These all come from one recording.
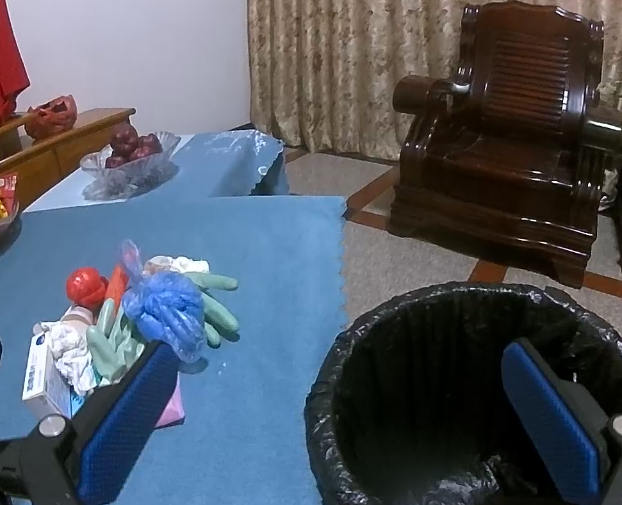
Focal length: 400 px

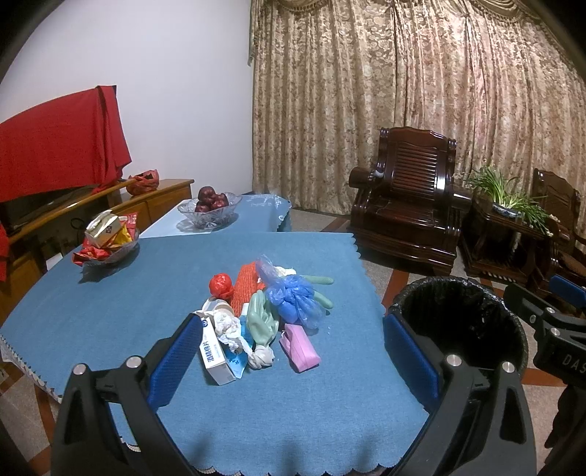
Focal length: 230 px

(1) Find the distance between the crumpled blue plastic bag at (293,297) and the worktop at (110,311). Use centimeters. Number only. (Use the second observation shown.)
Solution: 46.0
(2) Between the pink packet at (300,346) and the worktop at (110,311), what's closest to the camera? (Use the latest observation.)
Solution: pink packet
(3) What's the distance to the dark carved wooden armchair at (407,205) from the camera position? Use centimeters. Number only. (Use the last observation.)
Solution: 160.2
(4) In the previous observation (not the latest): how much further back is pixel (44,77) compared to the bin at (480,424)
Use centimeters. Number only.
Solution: 96.3
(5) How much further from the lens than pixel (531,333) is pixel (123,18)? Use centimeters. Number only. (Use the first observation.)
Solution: 127.3
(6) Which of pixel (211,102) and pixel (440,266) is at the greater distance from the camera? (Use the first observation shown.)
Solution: pixel (211,102)
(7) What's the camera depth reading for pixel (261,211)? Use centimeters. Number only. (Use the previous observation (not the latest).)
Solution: 69.5
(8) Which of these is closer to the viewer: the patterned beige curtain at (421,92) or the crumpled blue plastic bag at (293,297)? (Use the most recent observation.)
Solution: crumpled blue plastic bag
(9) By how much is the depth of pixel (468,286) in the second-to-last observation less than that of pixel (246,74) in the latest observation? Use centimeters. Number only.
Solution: 162.7
